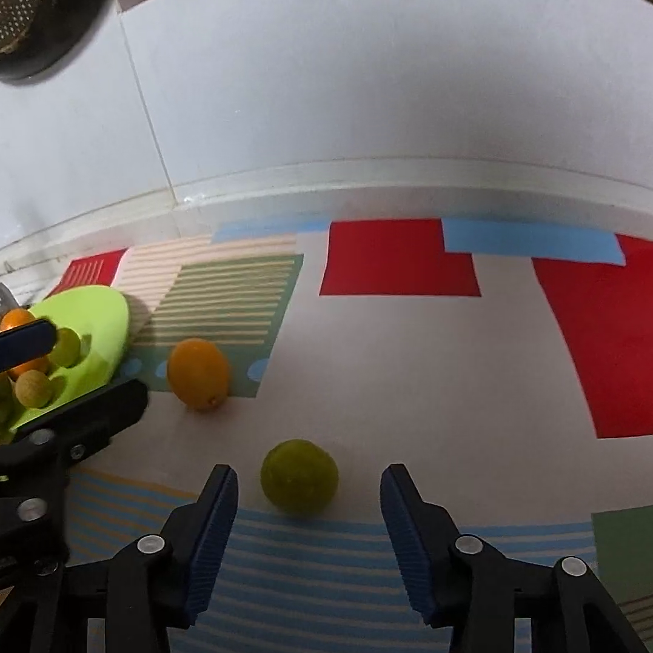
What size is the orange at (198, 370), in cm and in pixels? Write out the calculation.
Physical span ≈ 3.6 cm
Edge pixels: (198, 338), (198, 410)
Span in the image = 410 - 338 = 72 px
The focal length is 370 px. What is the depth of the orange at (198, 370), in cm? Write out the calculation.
Depth = focal length × physical span / span in the image = 370 × 3.6 / 72 = 18.5 cm
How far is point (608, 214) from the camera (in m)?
0.215
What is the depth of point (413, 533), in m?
0.082
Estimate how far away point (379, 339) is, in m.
0.204
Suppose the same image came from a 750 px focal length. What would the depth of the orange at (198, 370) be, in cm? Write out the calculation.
Depth = focal length × physical span / span in the image = 750 × 3.6 / 72 = 37.5 cm
